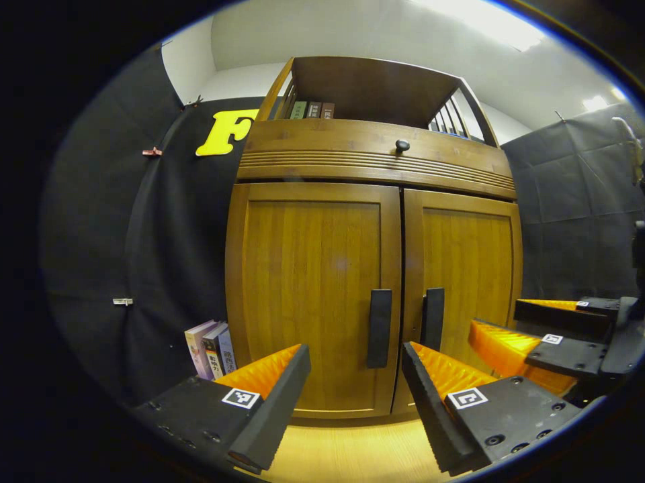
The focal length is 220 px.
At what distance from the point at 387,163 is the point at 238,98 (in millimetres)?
1066

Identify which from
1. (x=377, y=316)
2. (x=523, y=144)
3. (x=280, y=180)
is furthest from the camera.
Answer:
(x=523, y=144)

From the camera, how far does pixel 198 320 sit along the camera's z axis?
2.312 feet

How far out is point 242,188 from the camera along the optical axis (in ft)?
1.088

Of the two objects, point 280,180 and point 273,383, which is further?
point 280,180

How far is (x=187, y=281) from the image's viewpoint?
0.718 meters

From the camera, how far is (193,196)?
75.8 centimetres

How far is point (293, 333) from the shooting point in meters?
0.311

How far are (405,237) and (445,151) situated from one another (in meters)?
0.222

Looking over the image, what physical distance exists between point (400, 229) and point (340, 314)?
0.180m

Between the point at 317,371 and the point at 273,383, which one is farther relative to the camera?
the point at 317,371

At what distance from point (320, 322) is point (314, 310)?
0.023 meters

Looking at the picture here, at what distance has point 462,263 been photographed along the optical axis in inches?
12.33

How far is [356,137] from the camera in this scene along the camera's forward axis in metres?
0.347

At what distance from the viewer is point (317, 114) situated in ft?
1.988

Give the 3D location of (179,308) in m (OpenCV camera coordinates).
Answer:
(-0.595, 0.300, 0.697)

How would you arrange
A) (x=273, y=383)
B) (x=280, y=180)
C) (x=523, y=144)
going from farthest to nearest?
(x=523, y=144) > (x=280, y=180) > (x=273, y=383)

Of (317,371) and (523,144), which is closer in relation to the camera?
(317,371)

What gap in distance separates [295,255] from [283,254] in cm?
1.8

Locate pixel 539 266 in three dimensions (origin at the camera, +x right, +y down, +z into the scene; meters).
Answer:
(1.128, 0.150, 0.692)

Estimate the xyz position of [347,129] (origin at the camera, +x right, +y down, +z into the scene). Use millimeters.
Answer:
(38, -238, 351)

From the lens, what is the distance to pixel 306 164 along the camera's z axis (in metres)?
0.340

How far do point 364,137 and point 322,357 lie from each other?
1.452ft
